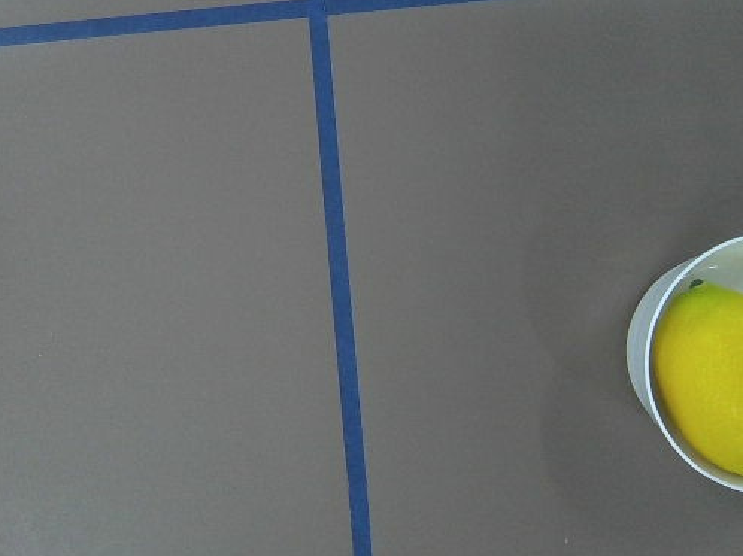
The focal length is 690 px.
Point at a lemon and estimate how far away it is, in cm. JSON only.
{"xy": [703, 348], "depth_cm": 33.2}
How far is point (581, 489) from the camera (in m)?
0.367
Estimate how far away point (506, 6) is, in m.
0.371
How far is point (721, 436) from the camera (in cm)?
32.1
